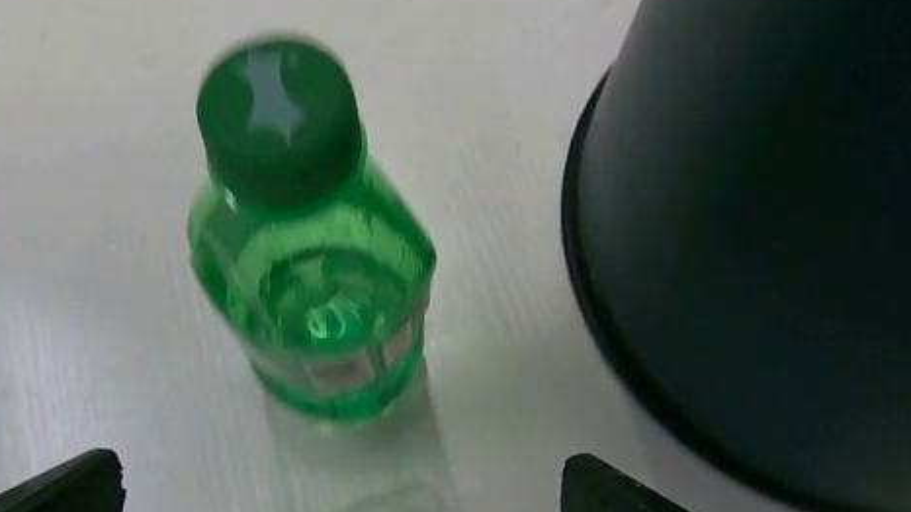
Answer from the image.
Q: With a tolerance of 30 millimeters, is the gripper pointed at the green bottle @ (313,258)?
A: yes
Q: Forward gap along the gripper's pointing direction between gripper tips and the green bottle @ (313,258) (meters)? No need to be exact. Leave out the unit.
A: 0.05
